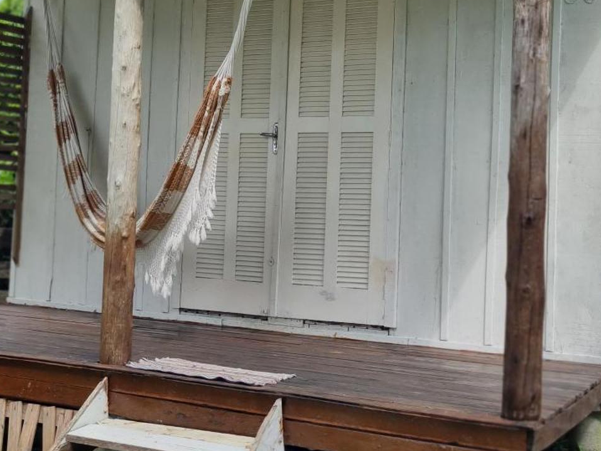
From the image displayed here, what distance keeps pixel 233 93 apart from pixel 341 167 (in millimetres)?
779

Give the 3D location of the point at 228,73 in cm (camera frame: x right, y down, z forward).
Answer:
(-30, -63, 364)

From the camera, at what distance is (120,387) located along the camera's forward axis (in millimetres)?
3532

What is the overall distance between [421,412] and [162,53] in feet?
9.18

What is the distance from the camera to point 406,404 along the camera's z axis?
9.77 feet

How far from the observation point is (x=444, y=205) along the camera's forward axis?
4.08 m

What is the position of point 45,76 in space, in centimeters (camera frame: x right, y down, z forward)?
(-156, -91, 539)

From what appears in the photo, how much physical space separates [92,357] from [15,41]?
8.27 feet

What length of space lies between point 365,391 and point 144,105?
2.43 m

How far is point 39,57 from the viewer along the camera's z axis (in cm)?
542

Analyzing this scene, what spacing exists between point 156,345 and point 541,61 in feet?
7.21

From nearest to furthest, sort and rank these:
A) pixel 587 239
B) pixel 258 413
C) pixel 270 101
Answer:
pixel 258 413 < pixel 587 239 < pixel 270 101

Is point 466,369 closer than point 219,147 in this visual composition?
Yes

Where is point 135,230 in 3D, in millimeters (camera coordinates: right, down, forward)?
(-691, 21, 3720)

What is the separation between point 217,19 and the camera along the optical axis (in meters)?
4.76

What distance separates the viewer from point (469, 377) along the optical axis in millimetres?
3485

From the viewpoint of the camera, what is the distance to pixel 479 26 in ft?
13.3

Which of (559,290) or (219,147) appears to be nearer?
(559,290)

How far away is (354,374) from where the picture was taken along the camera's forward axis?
11.4ft

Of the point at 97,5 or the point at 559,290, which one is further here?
the point at 97,5

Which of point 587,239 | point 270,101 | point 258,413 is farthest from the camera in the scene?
point 270,101

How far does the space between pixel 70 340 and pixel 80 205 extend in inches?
30.0

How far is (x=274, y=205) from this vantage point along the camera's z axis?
4523mm
